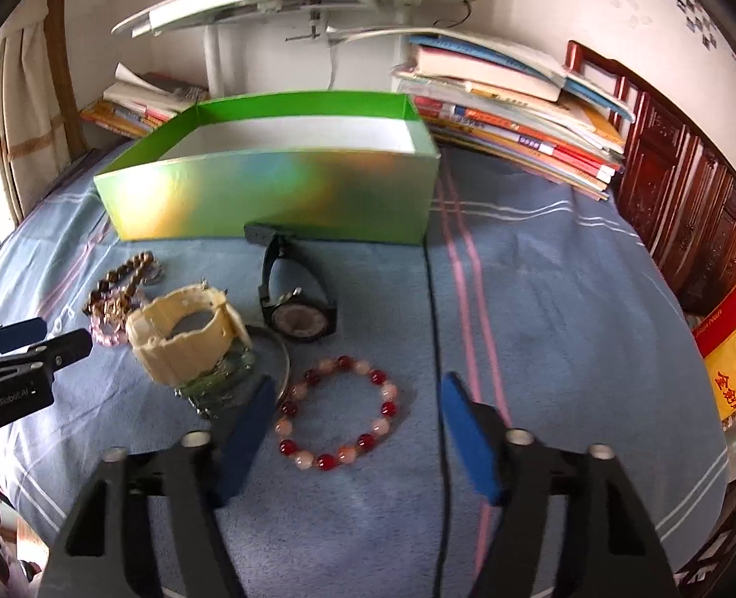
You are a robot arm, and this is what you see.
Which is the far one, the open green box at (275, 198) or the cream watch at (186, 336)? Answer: open green box
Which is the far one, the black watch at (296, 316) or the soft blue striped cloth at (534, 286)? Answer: soft blue striped cloth
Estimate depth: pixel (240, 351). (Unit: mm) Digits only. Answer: 147
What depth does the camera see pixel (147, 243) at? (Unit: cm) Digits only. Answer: 21.0
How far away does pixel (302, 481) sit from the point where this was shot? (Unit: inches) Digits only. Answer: 4.5
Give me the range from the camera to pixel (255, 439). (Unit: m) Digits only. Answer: 0.083
